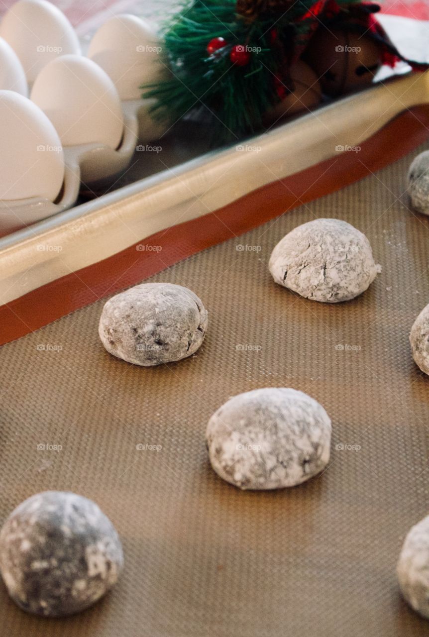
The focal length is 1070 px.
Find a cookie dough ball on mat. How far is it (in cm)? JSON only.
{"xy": [269, 438], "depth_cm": 36.0}
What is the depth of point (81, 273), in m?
0.43
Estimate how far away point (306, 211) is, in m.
0.47
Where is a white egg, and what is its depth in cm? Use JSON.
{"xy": [79, 102], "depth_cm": 44.9}
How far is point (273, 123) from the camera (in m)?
0.49
